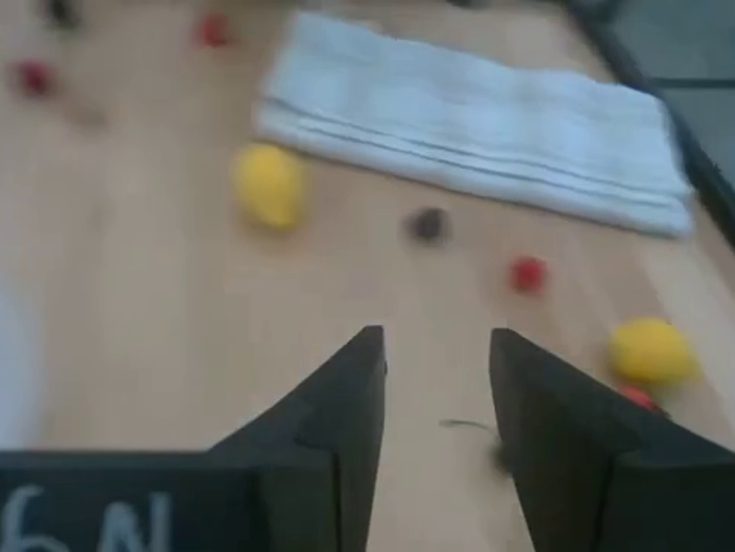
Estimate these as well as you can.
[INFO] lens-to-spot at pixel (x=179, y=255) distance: 32 centimetres
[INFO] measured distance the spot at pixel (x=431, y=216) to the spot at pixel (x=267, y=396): 16 centimetres
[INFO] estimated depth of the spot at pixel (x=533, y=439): 8 centimetres
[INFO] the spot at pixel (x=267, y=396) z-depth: 28 centimetres
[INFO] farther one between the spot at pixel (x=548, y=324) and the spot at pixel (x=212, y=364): the spot at pixel (x=548, y=324)
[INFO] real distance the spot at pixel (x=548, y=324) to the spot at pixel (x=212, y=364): 22 centimetres
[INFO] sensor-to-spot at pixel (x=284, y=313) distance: 31 centimetres
